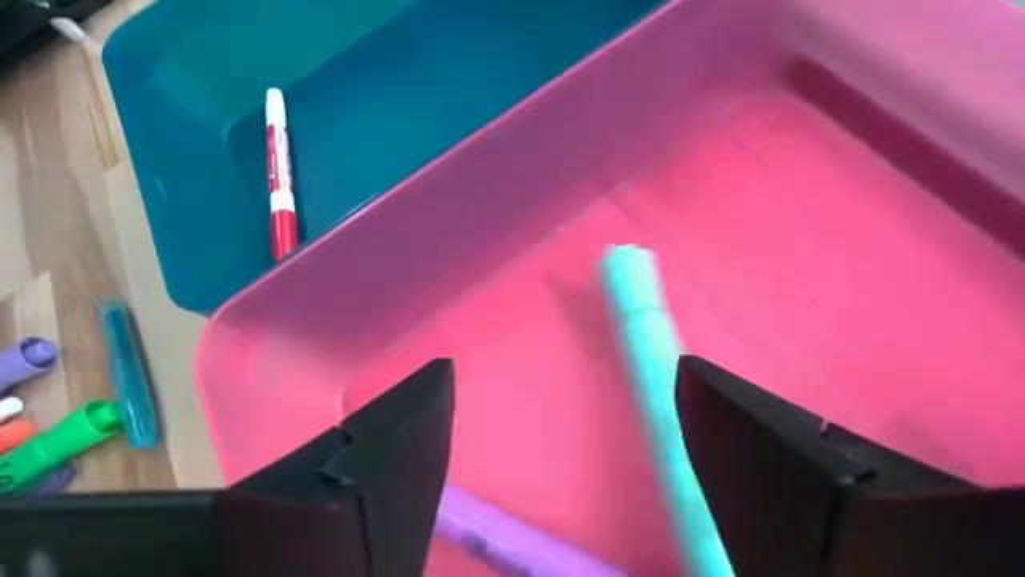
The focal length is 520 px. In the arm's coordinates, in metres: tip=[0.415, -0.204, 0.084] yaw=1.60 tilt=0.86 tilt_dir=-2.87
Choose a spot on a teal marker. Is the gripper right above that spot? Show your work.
Teal marker: at (655, 390)
Going straight down, the gripper lands at: (618, 447)
Gap right in the image ≈ 0.016 m
Gap up in the image ≈ 0.018 m
Image right, in the arm's axes = (cos(yaw), sin(yaw)) = (cos(1.60), sin(1.60)) = (-0.029, 1.000)
Image up, in the arm's axes = (-sin(yaw), cos(yaw)) = (-1.000, -0.029)
Move = gap right * image right + gap up * image up = 0.016 * (-0.029, 1.000) + 0.018 * (-1.000, -0.029) = (-0.018, 0.015) m
Target = tip + move = (0.415, -0.204) + (-0.018, 0.015) = (0.397, -0.189) m
Distance to move = sqrt((-0.018)^2 + 0.015^2) = 0.023 m
Lined up (within 0.02 m)? 0.023 >= 0.02, so no
